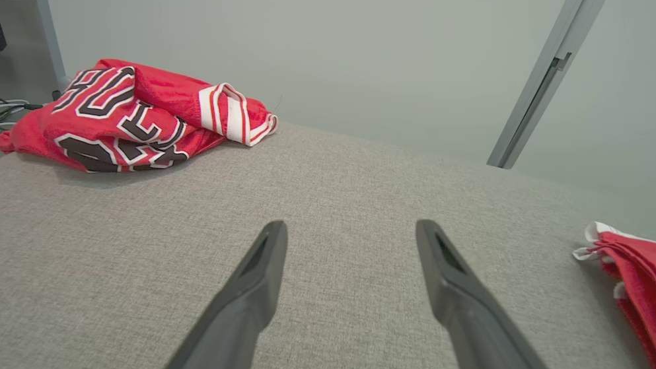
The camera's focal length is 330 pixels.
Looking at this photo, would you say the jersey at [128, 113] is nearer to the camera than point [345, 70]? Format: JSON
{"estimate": true}
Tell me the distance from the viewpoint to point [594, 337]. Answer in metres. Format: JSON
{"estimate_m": 0.196}
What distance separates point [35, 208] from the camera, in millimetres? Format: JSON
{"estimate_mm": 239}
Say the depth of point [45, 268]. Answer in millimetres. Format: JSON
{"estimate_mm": 199}
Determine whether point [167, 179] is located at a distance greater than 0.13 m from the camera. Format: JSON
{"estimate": true}
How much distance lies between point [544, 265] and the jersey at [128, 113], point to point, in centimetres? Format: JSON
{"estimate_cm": 34.1}
